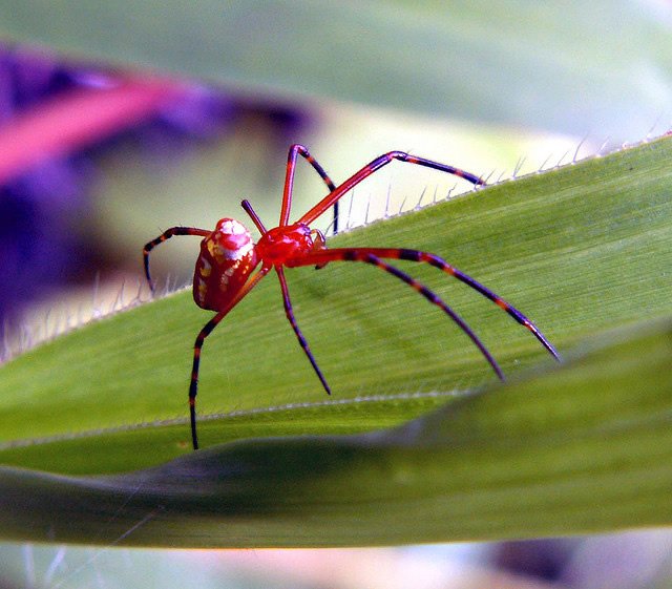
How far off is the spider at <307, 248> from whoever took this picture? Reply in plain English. Depth: 7.2 cm.
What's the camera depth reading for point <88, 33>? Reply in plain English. I'd estimate 6.5 cm.
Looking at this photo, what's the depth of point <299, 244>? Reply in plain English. Close to 7.2 cm.
